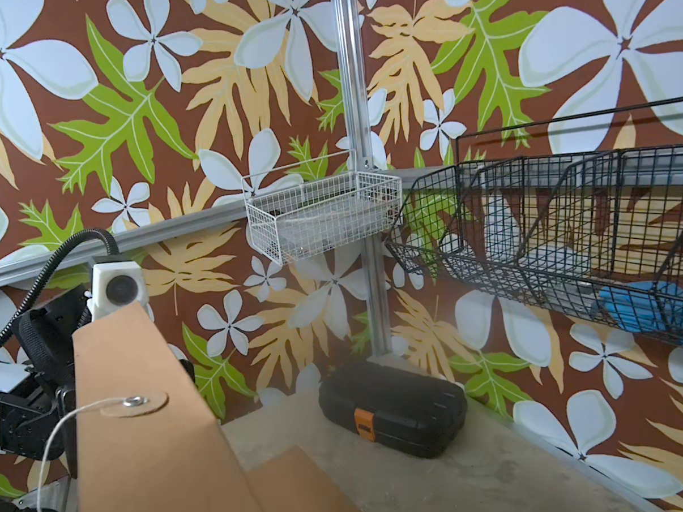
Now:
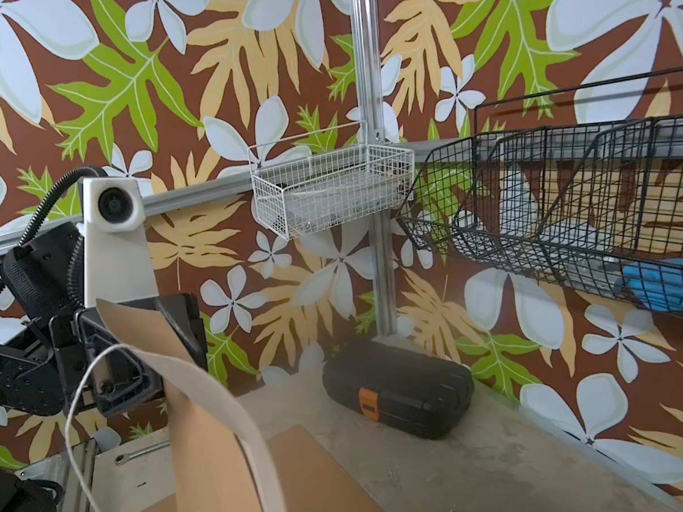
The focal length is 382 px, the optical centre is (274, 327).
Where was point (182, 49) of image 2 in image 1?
[177, 87]
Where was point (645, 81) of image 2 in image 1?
[611, 116]
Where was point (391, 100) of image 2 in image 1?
[378, 130]
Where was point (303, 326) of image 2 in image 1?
[299, 347]
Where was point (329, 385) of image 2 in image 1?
[325, 406]
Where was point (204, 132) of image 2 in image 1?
[199, 164]
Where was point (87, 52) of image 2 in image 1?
[87, 92]
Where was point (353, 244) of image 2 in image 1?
[346, 266]
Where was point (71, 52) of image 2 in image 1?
[71, 92]
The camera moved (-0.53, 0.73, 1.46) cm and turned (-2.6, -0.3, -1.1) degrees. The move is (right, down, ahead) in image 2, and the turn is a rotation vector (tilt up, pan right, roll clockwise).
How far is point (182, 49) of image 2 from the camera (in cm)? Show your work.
Match in image 1: (177, 87)
Lens distortion: small, but non-square pixels can throw off triangulation
Depth by eye ≈ 64.5 cm
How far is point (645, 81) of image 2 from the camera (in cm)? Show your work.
Match in image 1: (611, 116)
Lens distortion: small, but non-square pixels can throw off triangulation
Depth by eye ≈ 38.8 cm
